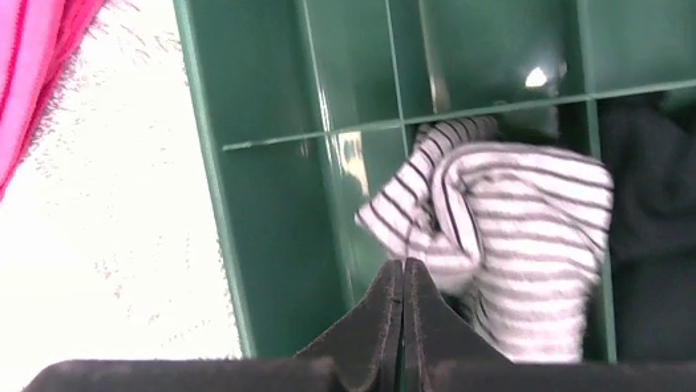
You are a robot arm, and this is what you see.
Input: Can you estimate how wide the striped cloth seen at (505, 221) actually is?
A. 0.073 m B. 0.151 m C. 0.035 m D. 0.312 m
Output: A
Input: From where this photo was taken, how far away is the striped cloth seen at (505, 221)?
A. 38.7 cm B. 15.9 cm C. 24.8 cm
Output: B
